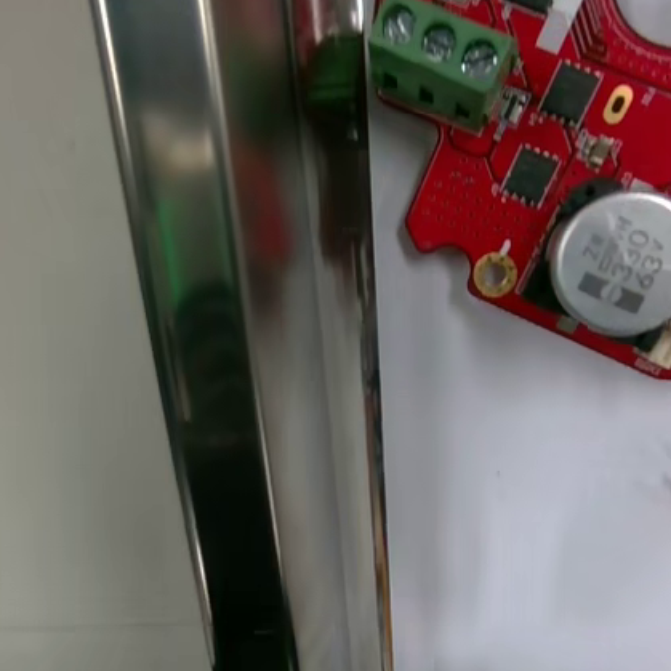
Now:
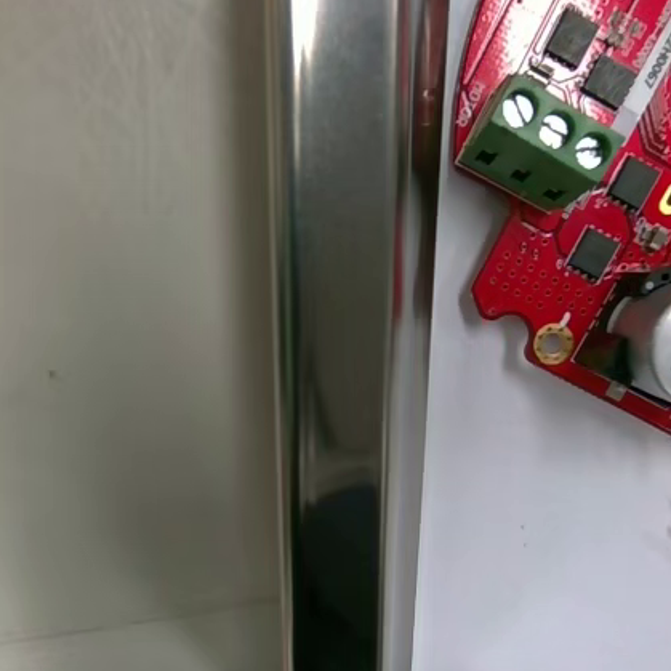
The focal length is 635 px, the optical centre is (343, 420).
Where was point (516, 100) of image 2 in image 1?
moved
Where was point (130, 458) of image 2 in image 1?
out of view
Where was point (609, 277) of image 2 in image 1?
moved
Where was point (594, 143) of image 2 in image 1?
moved
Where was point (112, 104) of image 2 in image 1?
out of view
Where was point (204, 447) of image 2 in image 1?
out of view
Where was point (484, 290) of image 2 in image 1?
moved
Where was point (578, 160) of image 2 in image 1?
moved
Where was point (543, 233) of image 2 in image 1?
moved
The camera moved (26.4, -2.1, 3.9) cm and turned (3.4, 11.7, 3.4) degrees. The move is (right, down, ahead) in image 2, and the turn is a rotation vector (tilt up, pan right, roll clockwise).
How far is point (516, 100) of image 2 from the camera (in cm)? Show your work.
Match in image 1: it moved, so can't triangulate
Depth ~ 8.6 cm
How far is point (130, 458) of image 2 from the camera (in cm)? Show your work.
Match in image 1: out of view, so can't triangulate
Depth ~ 10.0 cm
